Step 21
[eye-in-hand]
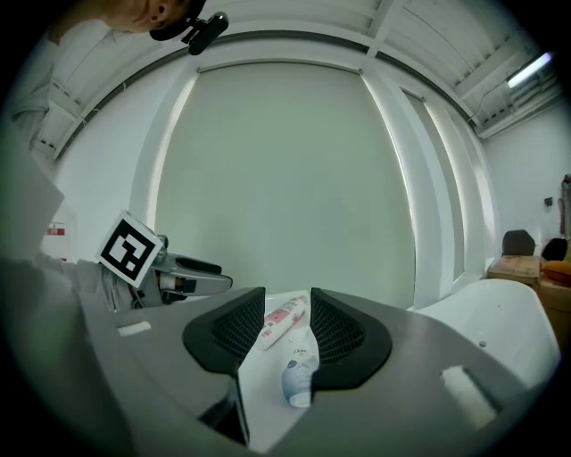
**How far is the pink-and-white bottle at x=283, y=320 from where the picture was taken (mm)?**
It's 294 millimeters away.

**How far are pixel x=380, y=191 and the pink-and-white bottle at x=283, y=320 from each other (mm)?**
Straight line: 802 millimeters.

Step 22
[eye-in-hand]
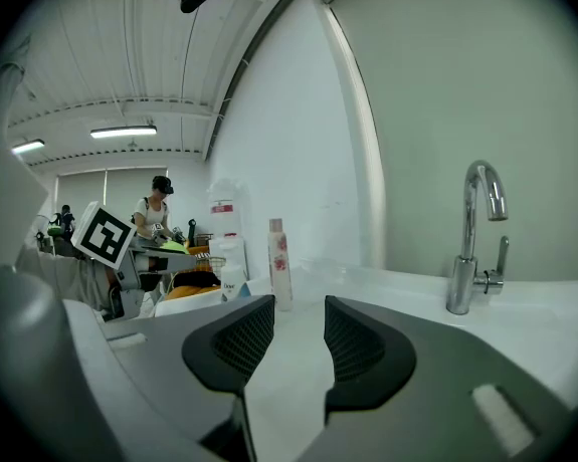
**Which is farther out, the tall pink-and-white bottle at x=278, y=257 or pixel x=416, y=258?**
Farther: pixel x=416, y=258

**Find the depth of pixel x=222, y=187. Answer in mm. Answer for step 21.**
I'd estimate 603 millimeters.

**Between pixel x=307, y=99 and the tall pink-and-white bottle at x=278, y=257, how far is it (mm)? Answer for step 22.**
About 633 millimeters, straight-line.

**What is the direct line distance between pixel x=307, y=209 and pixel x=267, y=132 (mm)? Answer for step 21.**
About 478 millimeters.

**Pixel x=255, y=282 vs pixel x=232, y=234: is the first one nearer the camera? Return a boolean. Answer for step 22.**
true

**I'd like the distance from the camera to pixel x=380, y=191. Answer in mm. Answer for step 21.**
687 millimeters.

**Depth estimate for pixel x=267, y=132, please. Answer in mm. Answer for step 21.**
Approximately 656 millimeters.

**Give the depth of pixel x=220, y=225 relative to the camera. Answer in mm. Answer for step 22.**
Close to 1220 millimeters.

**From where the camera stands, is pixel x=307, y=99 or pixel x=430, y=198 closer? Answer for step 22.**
Looks like pixel x=430, y=198.

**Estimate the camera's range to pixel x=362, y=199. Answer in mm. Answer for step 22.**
Pixel x=362, y=199 sits about 399 millimeters away.

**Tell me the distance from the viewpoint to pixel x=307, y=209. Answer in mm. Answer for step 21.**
About 626 millimeters.

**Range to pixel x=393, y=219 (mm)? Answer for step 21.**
About 678 millimeters.

